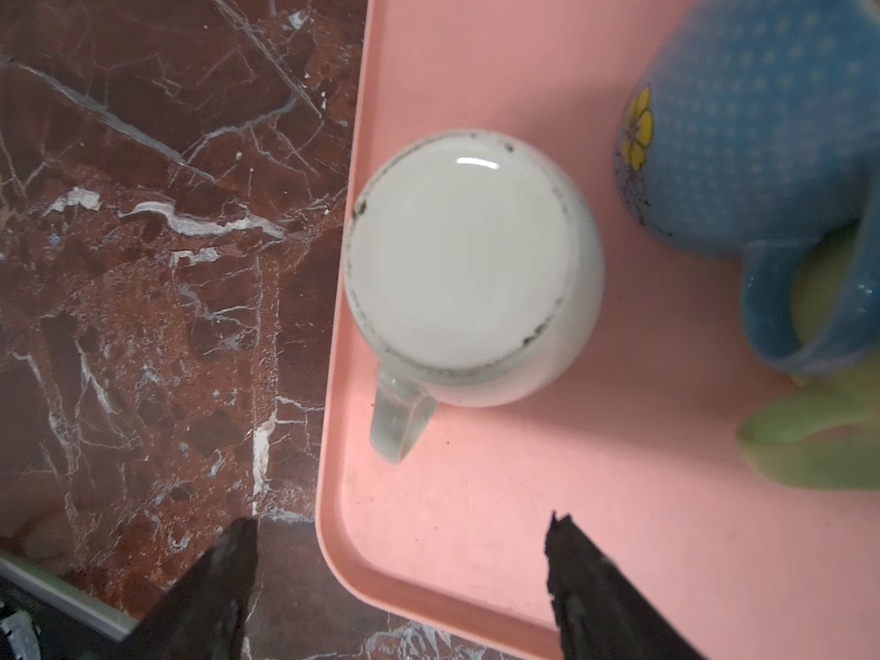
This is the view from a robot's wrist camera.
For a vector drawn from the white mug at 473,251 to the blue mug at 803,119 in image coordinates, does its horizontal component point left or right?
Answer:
right
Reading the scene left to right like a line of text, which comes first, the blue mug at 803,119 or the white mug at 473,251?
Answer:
the white mug
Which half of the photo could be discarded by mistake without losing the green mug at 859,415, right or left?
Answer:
left
